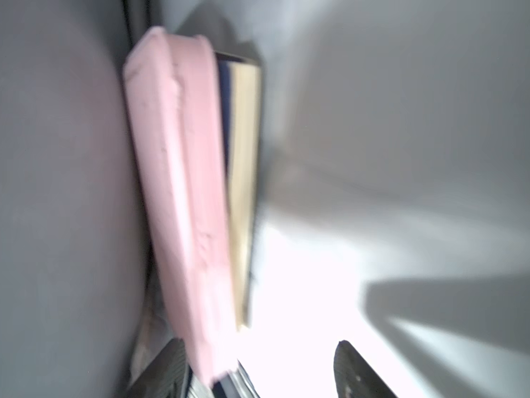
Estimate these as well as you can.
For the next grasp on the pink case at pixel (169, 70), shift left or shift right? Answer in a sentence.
To grasp the pink case, the jaws have to slide left.
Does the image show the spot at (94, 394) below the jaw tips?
Yes.
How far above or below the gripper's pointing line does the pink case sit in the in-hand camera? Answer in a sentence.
In the gripper's frame, the pink case sits relative to its pointing line, up or down, at 3.6 inches up.
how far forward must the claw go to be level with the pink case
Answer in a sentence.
The approach-axis offset between the TCP and the pink case is 2.0 inches.
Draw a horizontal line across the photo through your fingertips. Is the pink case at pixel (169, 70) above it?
Yes.
